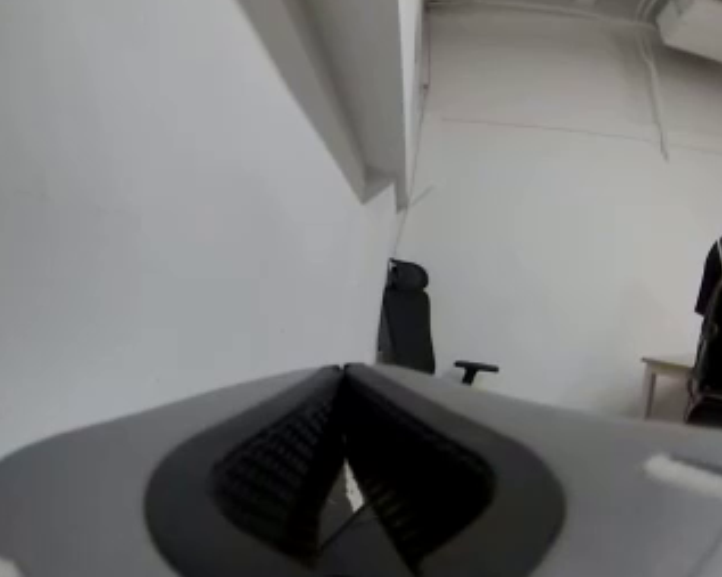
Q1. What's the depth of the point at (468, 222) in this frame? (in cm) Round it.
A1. Approx. 196 centimeters

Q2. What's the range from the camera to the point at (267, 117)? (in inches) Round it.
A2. Approx. 17 inches

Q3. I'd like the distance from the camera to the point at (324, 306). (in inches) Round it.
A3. Approx. 37 inches

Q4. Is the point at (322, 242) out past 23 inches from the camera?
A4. Yep

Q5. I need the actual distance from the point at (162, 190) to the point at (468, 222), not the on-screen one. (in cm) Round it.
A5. Approx. 190 centimeters

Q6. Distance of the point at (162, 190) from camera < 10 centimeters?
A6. Nope

